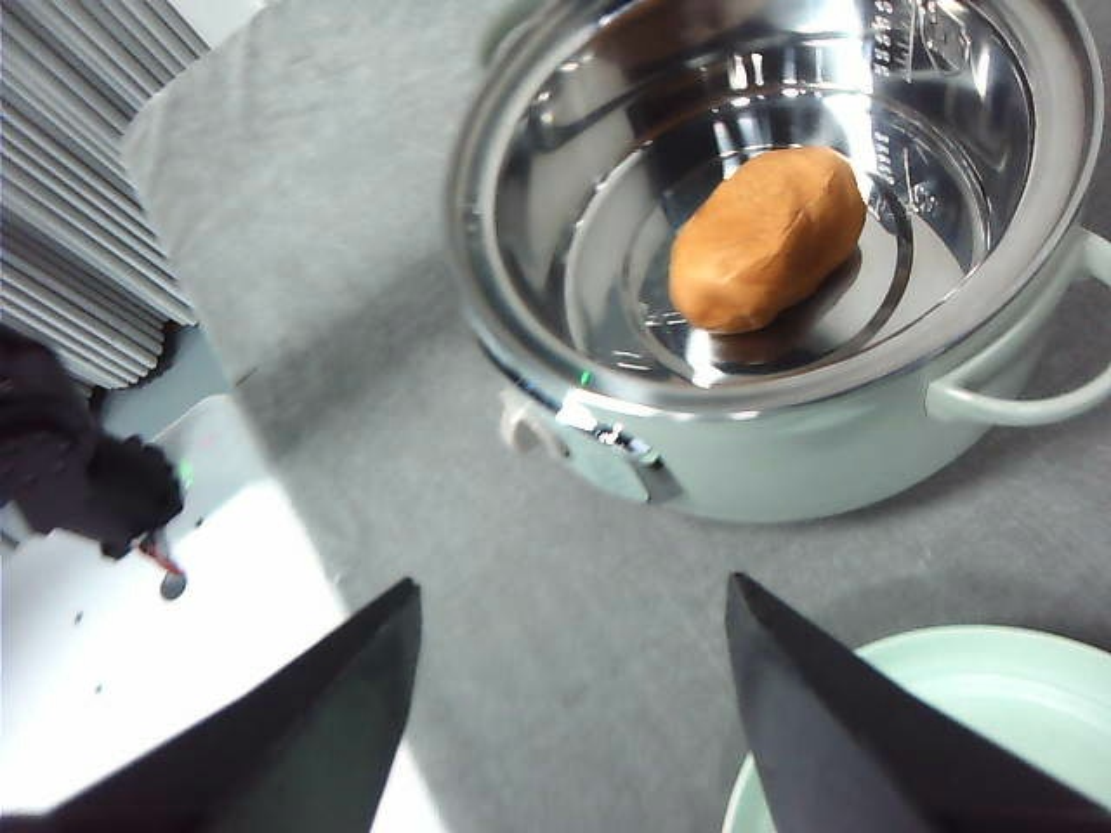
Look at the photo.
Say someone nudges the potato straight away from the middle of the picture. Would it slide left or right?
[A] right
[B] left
A

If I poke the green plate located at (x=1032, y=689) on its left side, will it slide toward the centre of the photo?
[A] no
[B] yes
A

